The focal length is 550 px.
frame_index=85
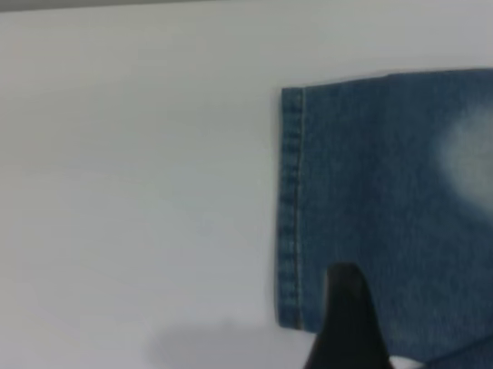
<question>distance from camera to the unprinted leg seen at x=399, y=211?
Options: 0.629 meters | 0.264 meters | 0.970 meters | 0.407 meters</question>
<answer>0.407 meters</answer>
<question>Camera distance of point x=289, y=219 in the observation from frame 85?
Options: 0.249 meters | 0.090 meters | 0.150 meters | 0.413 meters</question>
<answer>0.413 meters</answer>
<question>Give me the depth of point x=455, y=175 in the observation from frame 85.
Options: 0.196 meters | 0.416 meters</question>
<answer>0.416 meters</answer>
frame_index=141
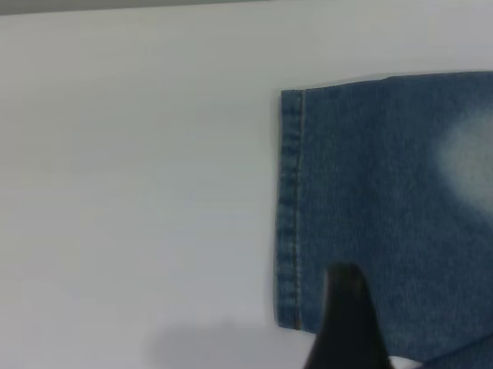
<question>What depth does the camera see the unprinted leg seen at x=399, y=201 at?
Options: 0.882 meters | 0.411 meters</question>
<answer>0.411 meters</answer>
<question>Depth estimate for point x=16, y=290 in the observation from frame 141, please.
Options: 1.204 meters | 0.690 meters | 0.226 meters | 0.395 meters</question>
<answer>0.395 meters</answer>
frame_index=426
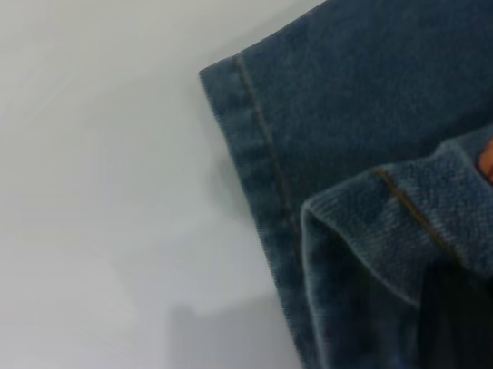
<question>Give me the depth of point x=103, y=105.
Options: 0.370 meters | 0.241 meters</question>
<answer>0.241 meters</answer>
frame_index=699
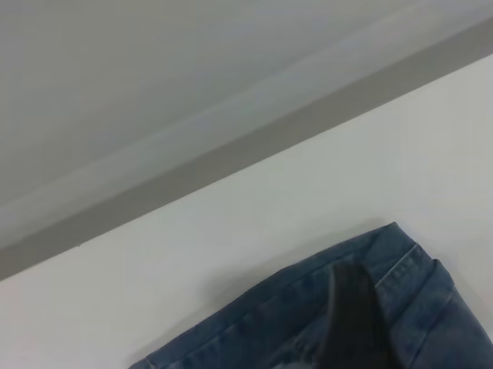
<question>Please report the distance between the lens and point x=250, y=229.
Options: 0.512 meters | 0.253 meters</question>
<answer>0.512 meters</answer>
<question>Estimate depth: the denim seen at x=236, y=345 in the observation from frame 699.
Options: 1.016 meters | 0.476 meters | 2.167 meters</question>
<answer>0.476 meters</answer>
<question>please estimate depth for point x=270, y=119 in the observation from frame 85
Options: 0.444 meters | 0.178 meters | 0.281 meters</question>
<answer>0.444 meters</answer>
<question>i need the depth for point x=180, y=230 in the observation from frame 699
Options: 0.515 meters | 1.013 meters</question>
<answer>0.515 meters</answer>
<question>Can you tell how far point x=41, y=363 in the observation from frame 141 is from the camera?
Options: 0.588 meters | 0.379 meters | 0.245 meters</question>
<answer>0.379 meters</answer>
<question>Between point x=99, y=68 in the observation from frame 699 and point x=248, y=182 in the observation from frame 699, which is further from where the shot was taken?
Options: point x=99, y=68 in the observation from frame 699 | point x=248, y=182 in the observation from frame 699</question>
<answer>point x=248, y=182 in the observation from frame 699</answer>
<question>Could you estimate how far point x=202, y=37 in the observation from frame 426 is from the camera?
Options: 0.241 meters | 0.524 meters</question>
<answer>0.241 meters</answer>
